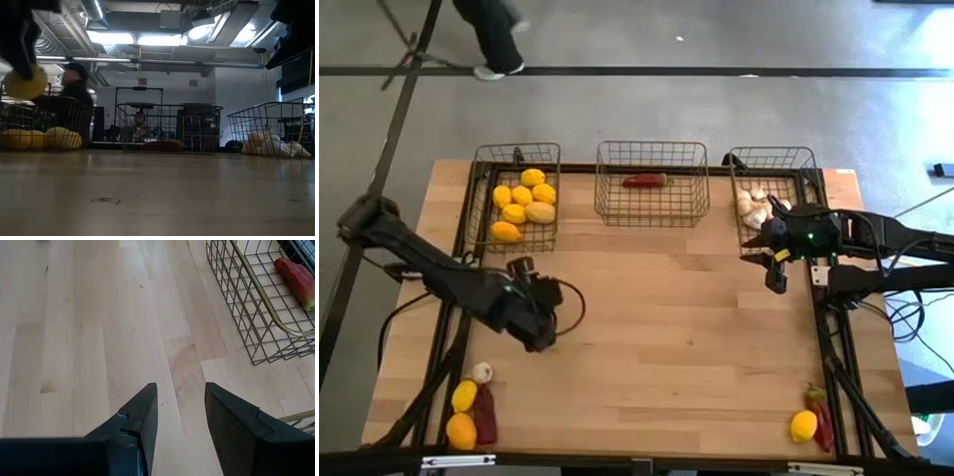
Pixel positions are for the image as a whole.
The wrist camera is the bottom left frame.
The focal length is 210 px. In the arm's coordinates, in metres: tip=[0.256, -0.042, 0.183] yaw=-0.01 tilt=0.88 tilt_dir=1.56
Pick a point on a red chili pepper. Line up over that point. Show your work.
Red chili pepper: pixel (301, 282)
Where the gripper would land: (166, 445)
Offset right in the image ≈ 0.229 m
Offset up in the image ≈ 0.247 m
Image right, in the arm's axes = (cos(yaw), sin(yaw)) = (cos(-0.01), sin(-0.01)) = (1.000, -0.010)
Image up, in the arm's axes = (-sin(yaw), cos(yaw)) = (0.010, 1.000)
Move = offset right · image right + offset up · image up = 0.229 · (1.000, -0.010) + 0.247 · (0.010, 1.000) = (0.231, 0.245) m
Target = tip + move = (0.256, -0.042) + (0.231, 0.245) = (0.487, 0.203) m
Length of the move = √(0.231² + 0.245²) = 0.337 m
Lined up before moving (within 0.02 m)? 0.337 ≥ 0.02, so no
